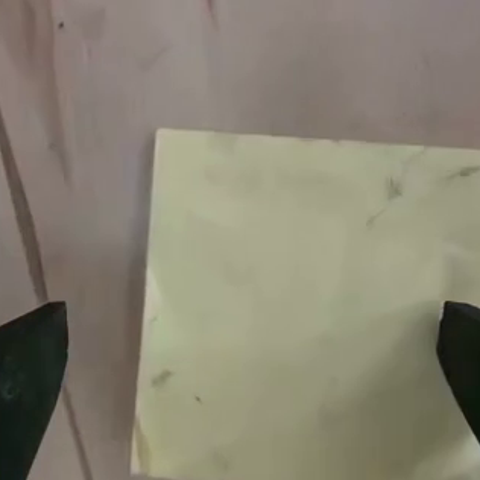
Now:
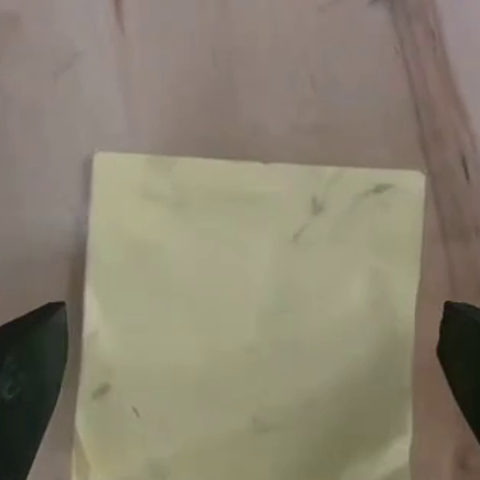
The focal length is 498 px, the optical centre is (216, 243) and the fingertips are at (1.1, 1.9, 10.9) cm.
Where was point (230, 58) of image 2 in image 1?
[327, 42]
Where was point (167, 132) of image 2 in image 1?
[253, 118]
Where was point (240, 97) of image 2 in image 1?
[336, 83]
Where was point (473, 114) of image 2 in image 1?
out of view
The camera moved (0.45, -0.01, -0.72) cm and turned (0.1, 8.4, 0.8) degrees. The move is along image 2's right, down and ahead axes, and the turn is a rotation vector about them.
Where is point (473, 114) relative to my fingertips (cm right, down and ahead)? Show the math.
In image 1: out of view, so can't triangulate
Depth by eye ≈ 12.2 cm
Right of the camera = (x − centre x) × depth / focal length = (473 − 216) × 12.2 / 498 = 6.3 cm
Down from the camera = (y − centre y) × depth / focal length = (114 − 243) × 12.2 / 498 = -3.2 cm
Offset = (right, down, depth) − fingertips = (6.3, -3.2, 12.2) − (1.1, 1.9, 10.9) = (5.2, -5.1, 1.3) cm
Would the fingertips close on that exact spot? no
